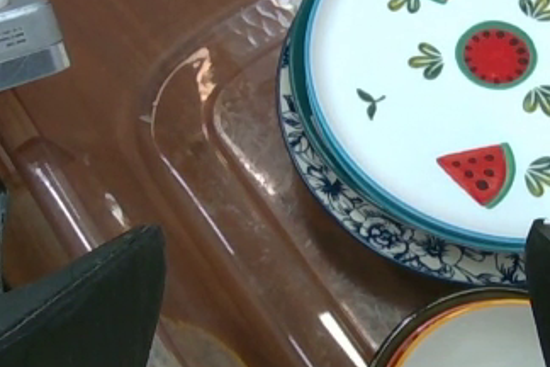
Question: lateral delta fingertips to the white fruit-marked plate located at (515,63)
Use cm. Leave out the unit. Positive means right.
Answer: +8.6

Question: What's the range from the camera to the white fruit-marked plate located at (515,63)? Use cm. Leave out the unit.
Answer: 34.2

